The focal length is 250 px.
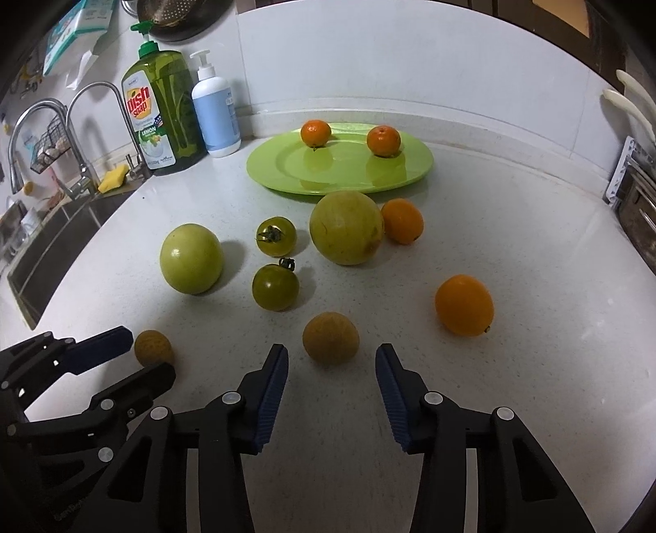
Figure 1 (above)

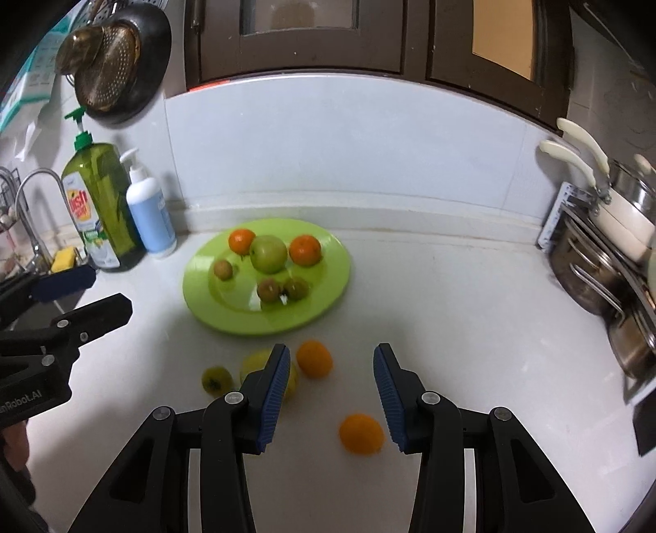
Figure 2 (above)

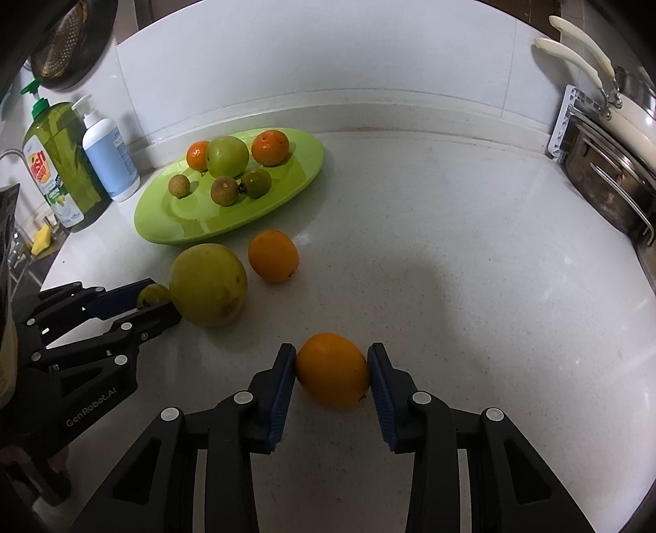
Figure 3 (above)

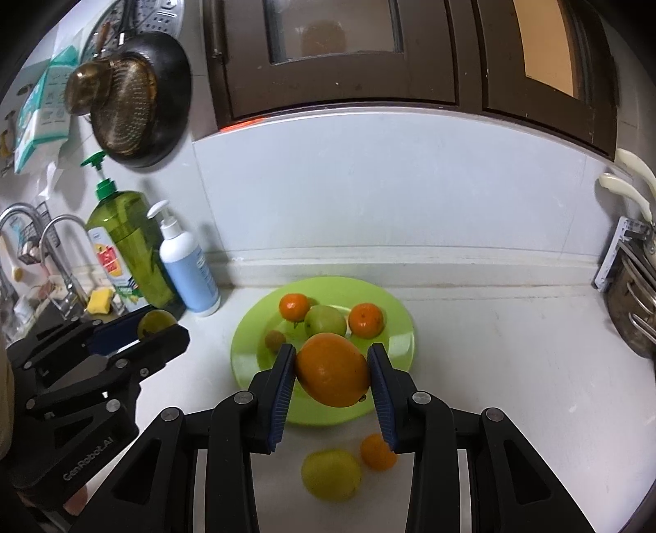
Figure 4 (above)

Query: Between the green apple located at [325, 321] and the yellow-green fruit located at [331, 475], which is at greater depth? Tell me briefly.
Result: The green apple, I'd say.
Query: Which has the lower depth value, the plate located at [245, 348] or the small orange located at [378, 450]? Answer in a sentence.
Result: That would be the small orange.
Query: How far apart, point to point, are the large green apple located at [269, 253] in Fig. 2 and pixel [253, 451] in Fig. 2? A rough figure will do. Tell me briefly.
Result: Around 26 cm.
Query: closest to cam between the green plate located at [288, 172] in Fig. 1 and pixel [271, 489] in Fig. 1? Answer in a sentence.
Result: Pixel [271, 489] in Fig. 1 is the nearer one.
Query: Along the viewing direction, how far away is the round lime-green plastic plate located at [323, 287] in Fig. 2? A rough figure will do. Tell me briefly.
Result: Roughly 30 cm from the viewpoint.
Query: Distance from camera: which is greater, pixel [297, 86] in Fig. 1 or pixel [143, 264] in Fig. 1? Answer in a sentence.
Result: Pixel [297, 86] in Fig. 1 sits farther back.
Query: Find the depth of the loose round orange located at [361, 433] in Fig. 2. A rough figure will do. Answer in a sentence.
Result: I'd say 17 cm.
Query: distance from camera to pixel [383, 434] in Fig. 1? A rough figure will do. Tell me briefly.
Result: 11 cm.
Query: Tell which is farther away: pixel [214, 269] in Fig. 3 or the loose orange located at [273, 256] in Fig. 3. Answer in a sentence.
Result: The farther one is the loose orange located at [273, 256] in Fig. 3.
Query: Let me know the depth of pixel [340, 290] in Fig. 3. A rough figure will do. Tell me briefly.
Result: Around 16 cm.
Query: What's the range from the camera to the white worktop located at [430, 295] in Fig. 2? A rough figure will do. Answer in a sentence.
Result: The depth is 31 cm.
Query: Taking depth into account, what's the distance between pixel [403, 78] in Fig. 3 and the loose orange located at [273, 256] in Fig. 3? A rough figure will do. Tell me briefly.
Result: 32 cm or so.
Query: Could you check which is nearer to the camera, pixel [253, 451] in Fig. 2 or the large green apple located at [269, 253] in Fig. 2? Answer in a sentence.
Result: I'd say pixel [253, 451] in Fig. 2.
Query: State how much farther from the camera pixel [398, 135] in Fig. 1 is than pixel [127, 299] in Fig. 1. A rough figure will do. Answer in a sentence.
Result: Pixel [398, 135] in Fig. 1 is 9 cm farther back.
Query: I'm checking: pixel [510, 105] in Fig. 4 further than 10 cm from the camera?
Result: Yes
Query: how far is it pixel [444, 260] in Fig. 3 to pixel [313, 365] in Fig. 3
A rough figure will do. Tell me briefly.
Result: roughly 12 cm
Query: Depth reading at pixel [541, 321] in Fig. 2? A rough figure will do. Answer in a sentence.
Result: It's about 28 cm away.
